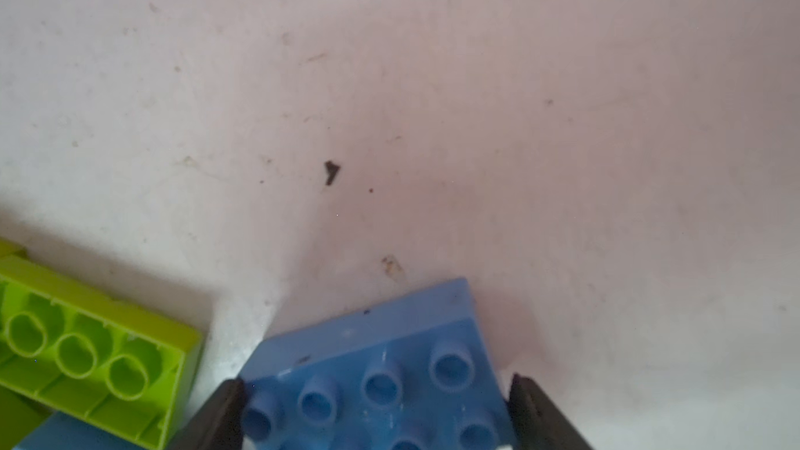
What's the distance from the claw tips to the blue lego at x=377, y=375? 0.5 in
